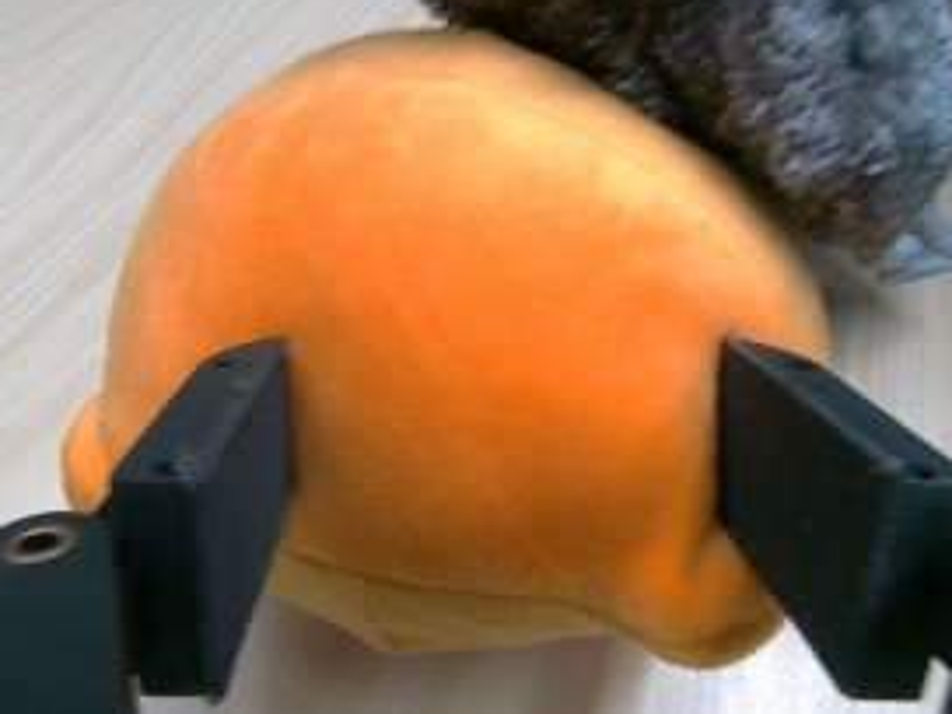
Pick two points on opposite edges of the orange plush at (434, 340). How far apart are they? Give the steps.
Real size ≈ 7.7 cm
Opposite edges: (152, 209), (711, 469)
Size in pixels = √((711 - 152)² + (469 - 209)²) = 617 px
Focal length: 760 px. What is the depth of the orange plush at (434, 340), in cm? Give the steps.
Depth = focal length × real size / size in pixels = 760 × 7.7 / 617 = 9.5 cm
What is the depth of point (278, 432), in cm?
8.6
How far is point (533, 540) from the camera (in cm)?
8.6
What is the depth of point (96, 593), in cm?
5.6
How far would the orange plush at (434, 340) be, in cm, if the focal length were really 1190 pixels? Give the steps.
Depth = focal length × real size / size in pixels = 1190 × 7.7 / 617 = 14.9 cm
